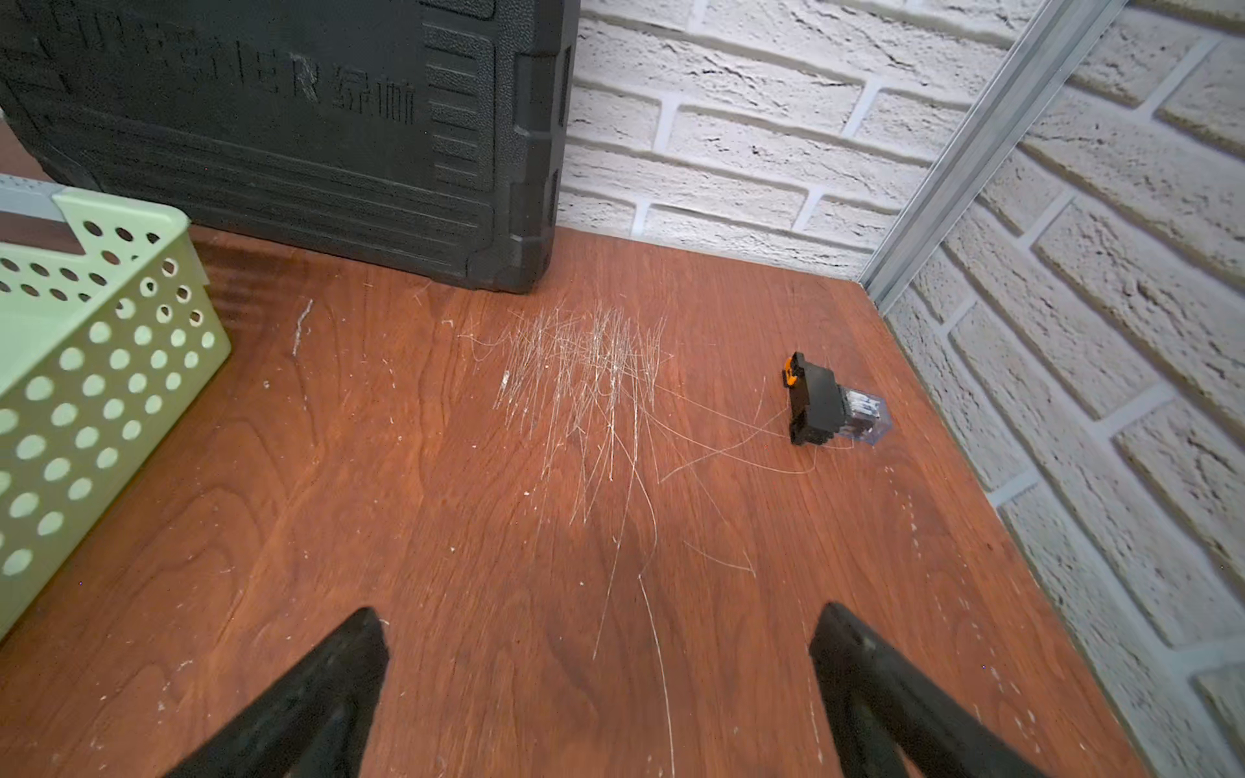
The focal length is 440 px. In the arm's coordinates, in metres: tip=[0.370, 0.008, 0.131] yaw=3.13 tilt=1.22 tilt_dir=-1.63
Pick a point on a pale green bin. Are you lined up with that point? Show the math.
Pale green bin: pixel (114, 344)
Where the gripper would land if lowered vertically: (566, 725)
Gap right in the picture ≈ -0.210 m
Gap up in the picture ≈ 0.111 m
Picture right, in the arm's axes = (cos(yaw), sin(yaw)) = (cos(3.13), sin(3.13)) = (-1.000, 0.012)
Picture up, in the arm's axes = (-sin(yaw), cos(yaw)) = (-0.012, -1.000)
Move = gap right × picture right + gap up × picture up = -0.210 × (-1.000, 0.012) + 0.111 × (-0.012, -1.000) = (0.209, -0.114) m
Goal = tip + move = (0.370, 0.008) + (0.209, -0.114) = (0.579, -0.106) m
Distance to move = √(0.209² + (-0.114)²) = 0.238 m
Lined up (within 0.02 m)? 0.238 ≥ 0.02, so no
